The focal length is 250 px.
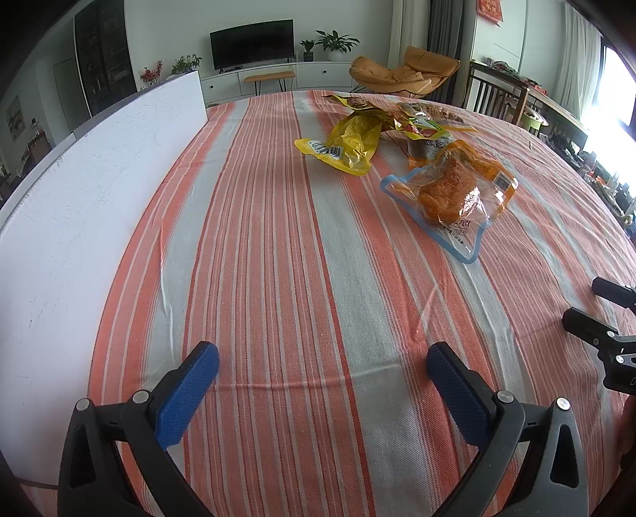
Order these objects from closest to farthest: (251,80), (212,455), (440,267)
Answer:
(212,455), (440,267), (251,80)

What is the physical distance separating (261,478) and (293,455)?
1.8cm

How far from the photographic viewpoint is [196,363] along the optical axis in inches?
3.36

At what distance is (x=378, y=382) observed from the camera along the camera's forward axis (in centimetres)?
10.1

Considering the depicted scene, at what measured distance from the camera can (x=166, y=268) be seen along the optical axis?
14.0 centimetres

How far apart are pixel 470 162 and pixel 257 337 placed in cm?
24.9

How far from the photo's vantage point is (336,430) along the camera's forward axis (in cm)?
8.9

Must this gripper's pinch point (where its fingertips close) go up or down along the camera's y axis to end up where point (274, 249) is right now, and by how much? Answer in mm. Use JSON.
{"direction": "up", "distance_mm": 49}

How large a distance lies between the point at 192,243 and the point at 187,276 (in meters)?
0.028

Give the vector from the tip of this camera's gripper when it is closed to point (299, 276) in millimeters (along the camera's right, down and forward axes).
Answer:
(-12, -33, 5)

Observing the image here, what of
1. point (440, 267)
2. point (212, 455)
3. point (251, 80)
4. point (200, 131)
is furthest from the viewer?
point (251, 80)

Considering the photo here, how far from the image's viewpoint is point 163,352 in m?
0.107

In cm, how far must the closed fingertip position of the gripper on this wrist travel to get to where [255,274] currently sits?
5.1

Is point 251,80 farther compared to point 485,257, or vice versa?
point 251,80

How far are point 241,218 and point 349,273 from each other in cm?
8.7

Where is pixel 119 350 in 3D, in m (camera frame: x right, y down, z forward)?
(-0.121, 0.046, 0.104)

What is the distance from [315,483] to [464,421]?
0.211 ft

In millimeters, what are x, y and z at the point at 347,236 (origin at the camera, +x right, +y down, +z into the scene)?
(17, -24, 153)

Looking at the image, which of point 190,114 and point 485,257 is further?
point 190,114

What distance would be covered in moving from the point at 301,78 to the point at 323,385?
2679 mm

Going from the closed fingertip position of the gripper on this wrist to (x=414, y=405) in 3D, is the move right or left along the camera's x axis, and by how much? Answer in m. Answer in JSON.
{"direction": "right", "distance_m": 0.042}

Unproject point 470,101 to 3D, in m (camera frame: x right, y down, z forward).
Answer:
(1.367, -1.573, 1.509)

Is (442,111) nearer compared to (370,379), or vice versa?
(370,379)

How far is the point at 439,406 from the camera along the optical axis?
3.62 inches

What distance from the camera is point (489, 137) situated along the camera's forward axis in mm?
306

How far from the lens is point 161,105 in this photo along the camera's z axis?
0.176 meters

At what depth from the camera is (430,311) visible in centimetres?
12.2
